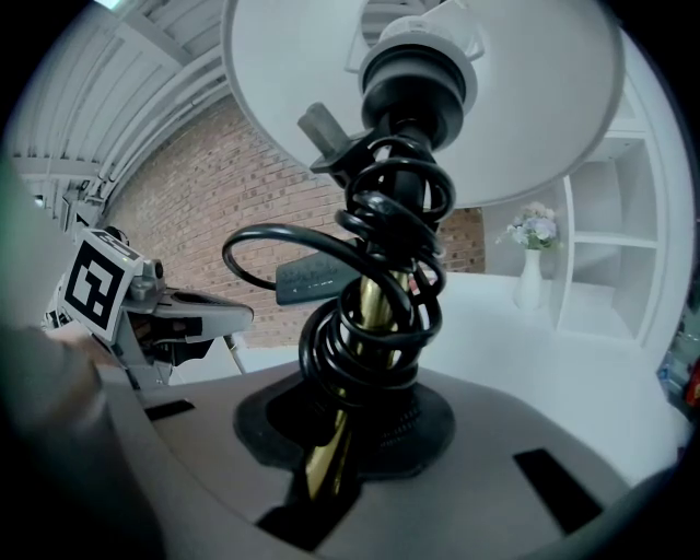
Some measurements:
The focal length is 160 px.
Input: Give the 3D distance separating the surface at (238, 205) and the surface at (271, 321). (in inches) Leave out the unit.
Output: 33.6
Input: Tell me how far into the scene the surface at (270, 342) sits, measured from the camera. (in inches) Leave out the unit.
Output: 46.4
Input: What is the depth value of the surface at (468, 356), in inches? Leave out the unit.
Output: 12.9
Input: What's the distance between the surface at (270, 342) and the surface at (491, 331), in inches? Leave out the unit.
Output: 53.3
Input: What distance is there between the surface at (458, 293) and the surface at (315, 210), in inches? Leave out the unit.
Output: 35.1
